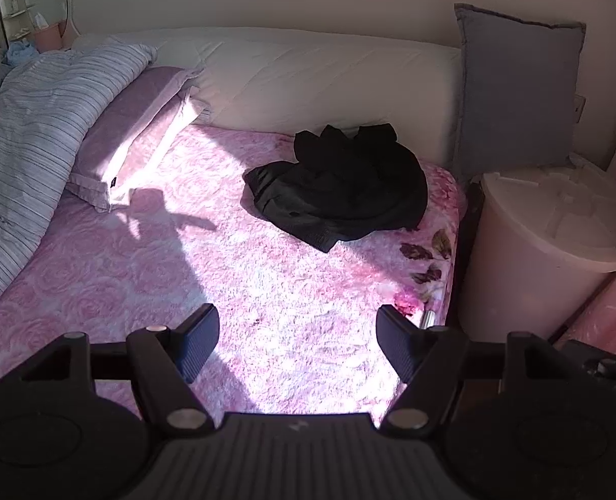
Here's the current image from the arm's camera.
When you look at this picture and think about how far things are from the camera, which would you say is nearer, pixel x=43, y=281 or pixel x=210, y=146?
(a) pixel x=43, y=281 (b) pixel x=210, y=146
(a) pixel x=43, y=281

What distance separates pixel x=171, y=239 from the camera?
(a) 72.3 centimeters (b) 110.3 centimeters (c) 47.4 centimeters (d) 168.3 centimeters
(a) 72.3 centimeters

Estimate the camera's range to pixel x=193, y=85.
(a) 286.0 centimeters (b) 90.0 centimeters (c) 50.5 centimeters (d) 160.5 centimeters
(b) 90.0 centimeters

How far is pixel x=251, y=78 from me, looking through this camera?
(a) 47.7 centimeters (b) 84.3 centimeters
(b) 84.3 centimeters

Is pixel x=368, y=258 nearer the camera than pixel x=14, y=47, or is it the reverse?
(a) pixel x=14, y=47 (b) pixel x=368, y=258
(b) pixel x=368, y=258

What's the straight distance from pixel x=14, y=47 over to pixel x=251, y=78?
(a) 51.2 centimeters (b) 126.0 centimeters (c) 197.7 centimeters (d) 80.4 centimeters
(b) 126.0 centimeters

How far apart, point to point, are pixel x=171, y=239 and pixel x=210, y=146?
(a) 55.0 centimeters (b) 33.3 centimeters
(b) 33.3 centimeters

